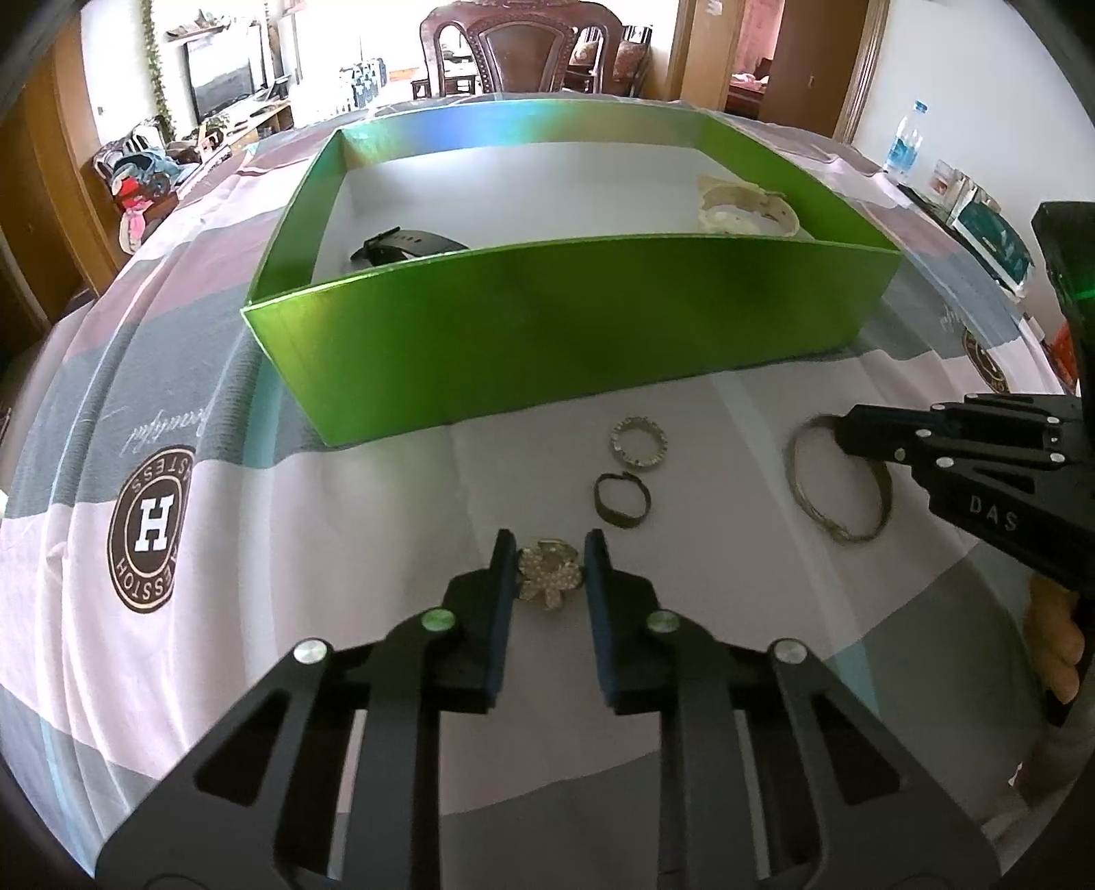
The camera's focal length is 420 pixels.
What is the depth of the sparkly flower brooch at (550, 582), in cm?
13.4
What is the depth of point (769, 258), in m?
0.127
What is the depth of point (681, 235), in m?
0.113
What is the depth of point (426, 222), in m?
0.244
